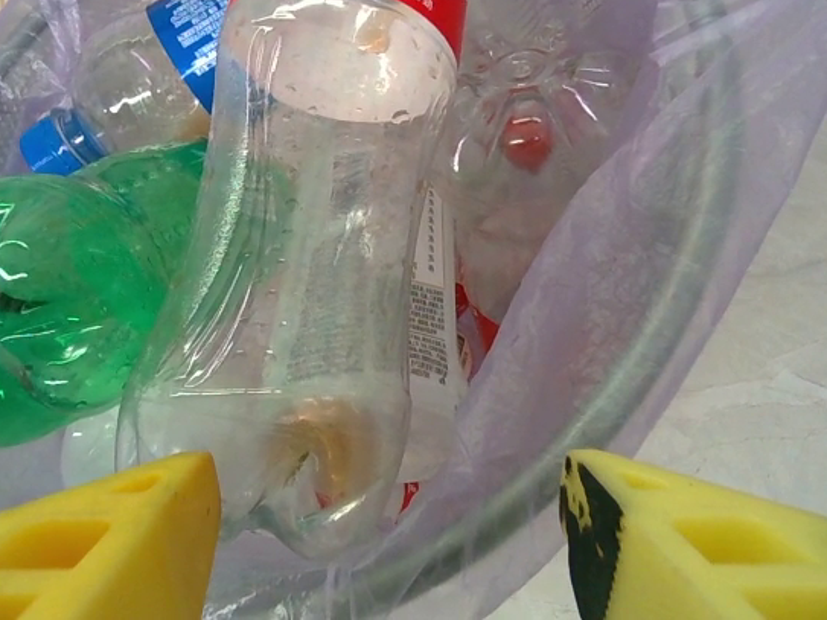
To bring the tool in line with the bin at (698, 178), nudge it right.
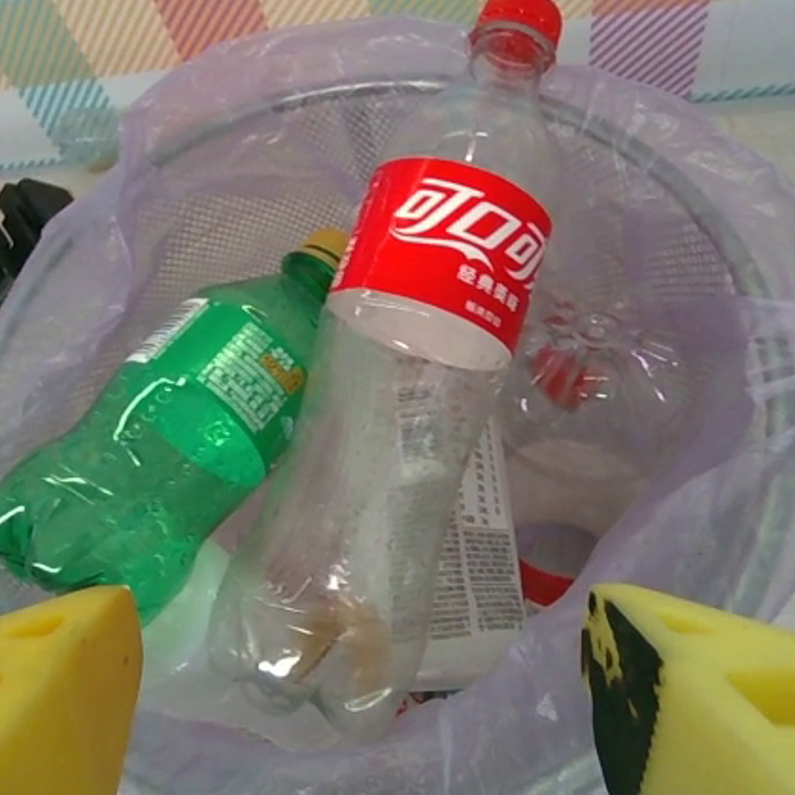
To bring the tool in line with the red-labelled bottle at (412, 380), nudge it right.
